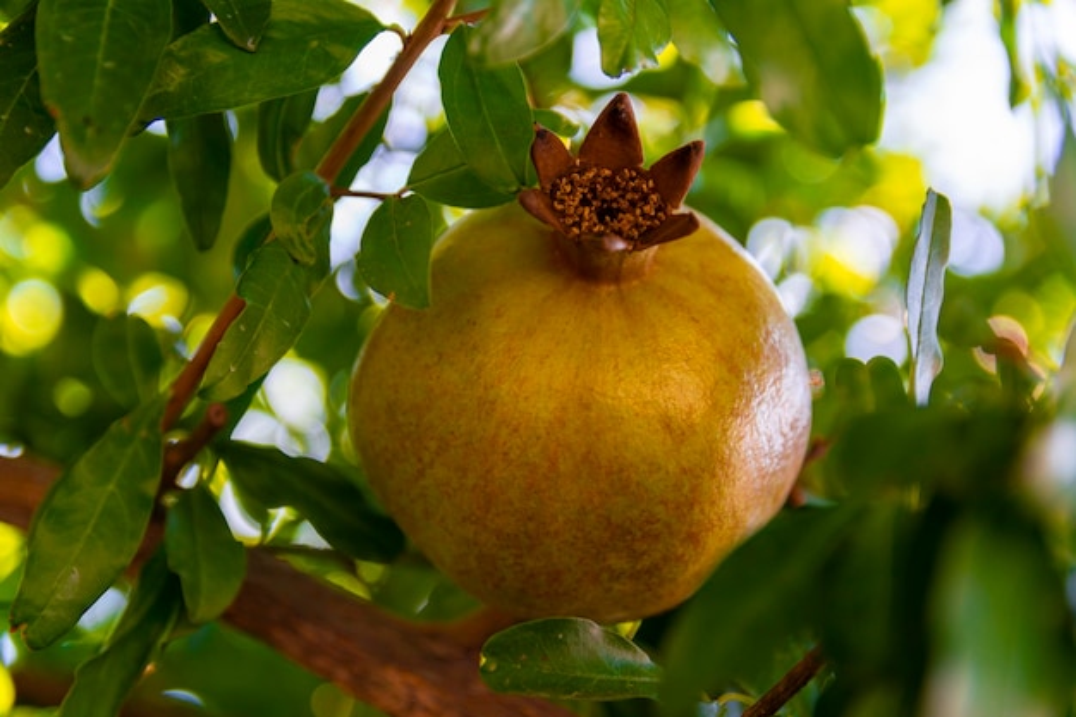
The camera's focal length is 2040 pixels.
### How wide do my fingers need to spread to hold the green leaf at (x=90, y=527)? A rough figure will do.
Edge to edge, the green leaf at (x=90, y=527) spans 2 cm.

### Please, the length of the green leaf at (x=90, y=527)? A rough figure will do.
Along its longest axis, the green leaf at (x=90, y=527) measures 5 cm.

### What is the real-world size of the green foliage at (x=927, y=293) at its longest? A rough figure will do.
Measured along its longest side, the green foliage at (x=927, y=293) is about 4 cm.

